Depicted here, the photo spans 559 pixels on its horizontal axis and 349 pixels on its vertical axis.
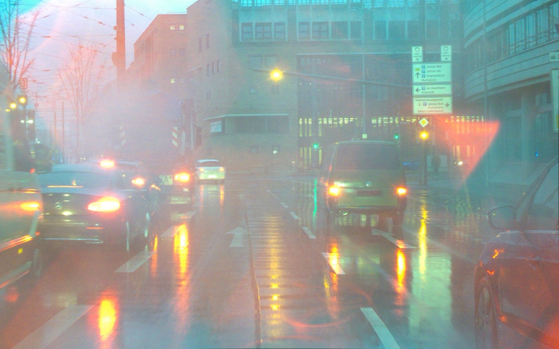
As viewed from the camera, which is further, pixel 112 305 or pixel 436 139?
pixel 436 139

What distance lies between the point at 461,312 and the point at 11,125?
1923 inches

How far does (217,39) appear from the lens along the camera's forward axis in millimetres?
29365

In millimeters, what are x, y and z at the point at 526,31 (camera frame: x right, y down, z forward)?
(7837, -4371, 31406)

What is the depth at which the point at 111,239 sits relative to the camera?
46.3 feet

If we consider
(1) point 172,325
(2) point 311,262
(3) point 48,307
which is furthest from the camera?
(1) point 172,325

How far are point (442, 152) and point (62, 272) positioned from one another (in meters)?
43.9

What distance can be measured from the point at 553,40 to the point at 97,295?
2127cm

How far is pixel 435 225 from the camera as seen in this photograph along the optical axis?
56088 millimetres

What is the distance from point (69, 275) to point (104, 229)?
80 cm

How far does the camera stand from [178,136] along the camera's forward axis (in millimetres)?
29496

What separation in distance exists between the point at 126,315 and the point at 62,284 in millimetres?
997

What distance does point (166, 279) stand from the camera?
2951cm

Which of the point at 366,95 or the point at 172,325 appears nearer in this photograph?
the point at 172,325

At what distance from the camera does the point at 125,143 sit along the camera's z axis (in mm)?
29501

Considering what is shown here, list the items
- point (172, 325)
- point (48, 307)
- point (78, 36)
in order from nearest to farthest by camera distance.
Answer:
point (48, 307)
point (172, 325)
point (78, 36)

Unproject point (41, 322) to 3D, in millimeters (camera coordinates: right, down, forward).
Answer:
(-3285, 2086, 13855)

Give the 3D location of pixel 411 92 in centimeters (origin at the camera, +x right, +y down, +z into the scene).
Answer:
(751, -442, 5612)

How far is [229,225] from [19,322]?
51.9ft

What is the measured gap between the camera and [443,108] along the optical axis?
183 ft

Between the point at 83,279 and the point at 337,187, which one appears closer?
the point at 83,279

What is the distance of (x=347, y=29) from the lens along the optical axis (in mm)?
56123

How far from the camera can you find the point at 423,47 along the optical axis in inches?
2204
